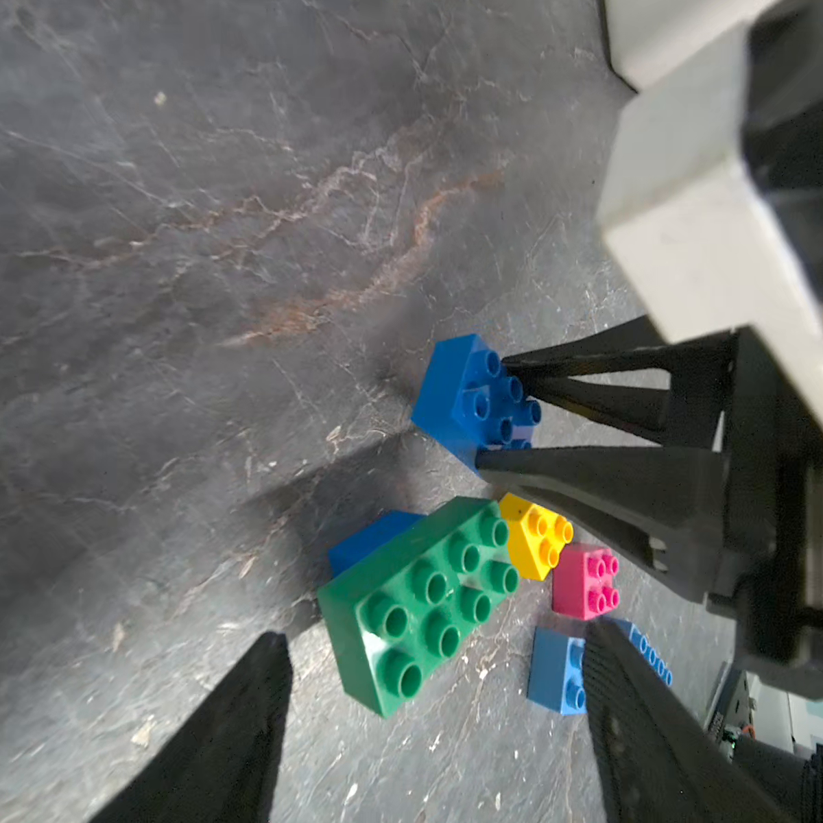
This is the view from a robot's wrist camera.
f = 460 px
Would a rule saying the gripper must be to the left of the pink brick at pixel x=586, y=595, in the camera's view, be satisfied?
Yes
Imagine walking toward the camera from a point far beyond both objects along its line of sight. Which would you reach first, the pink brick at pixel x=586, y=595 or the green brick at pixel x=404, y=607?
The pink brick
Suppose the gripper grabbed at its current spot and missed the yellow brick at pixel x=541, y=529; from the camera's view, was the yellow brick at pixel x=541, y=529 to the right or left of the miss?
Right
If the gripper moved left, as seen from its wrist camera, would that carry it toward the pink brick at pixel x=586, y=595?
No
From the point of view of a person staring straight into this camera, is the yellow brick at pixel x=541, y=529 toward their right or left?
Left
